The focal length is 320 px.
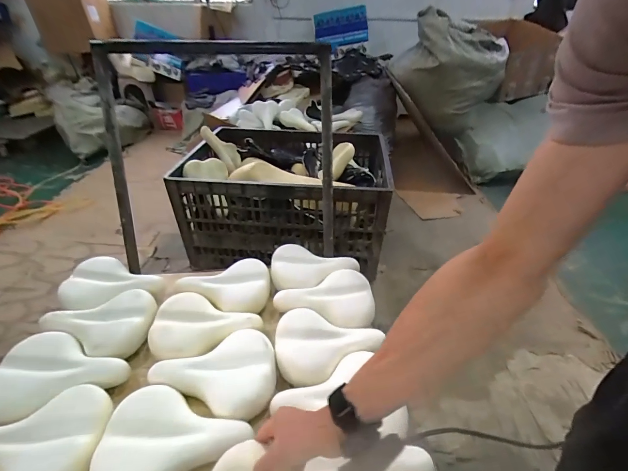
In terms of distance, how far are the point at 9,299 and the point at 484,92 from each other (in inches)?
109.99

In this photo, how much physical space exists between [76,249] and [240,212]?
930 millimetres

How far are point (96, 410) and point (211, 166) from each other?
982 mm

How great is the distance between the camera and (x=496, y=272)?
0.981 ft

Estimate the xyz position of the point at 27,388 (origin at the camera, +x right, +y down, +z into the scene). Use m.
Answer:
(-0.575, 0.307, 0.647)

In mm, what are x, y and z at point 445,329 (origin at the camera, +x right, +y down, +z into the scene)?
(129, 93, 316)

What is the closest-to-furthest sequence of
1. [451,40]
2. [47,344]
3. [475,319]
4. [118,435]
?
[475,319], [118,435], [47,344], [451,40]

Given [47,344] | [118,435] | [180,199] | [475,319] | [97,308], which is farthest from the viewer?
[180,199]

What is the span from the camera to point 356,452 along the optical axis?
345 mm

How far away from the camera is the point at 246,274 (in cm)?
91.3

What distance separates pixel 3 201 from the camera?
2023 mm

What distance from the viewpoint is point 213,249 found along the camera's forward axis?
1.38 meters

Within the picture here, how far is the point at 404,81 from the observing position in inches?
79.14

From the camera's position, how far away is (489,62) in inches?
85.41

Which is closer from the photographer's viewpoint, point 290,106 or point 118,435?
point 118,435

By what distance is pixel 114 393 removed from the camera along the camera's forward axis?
0.68 meters

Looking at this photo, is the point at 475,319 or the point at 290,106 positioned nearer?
the point at 475,319

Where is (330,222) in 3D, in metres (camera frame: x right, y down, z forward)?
(0.057, -0.046, 1.108)

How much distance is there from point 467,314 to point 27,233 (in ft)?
7.53

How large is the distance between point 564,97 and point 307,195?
98.7 cm

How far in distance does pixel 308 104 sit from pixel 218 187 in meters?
1.35

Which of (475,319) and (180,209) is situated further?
(180,209)

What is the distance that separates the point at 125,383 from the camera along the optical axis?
27.51 inches
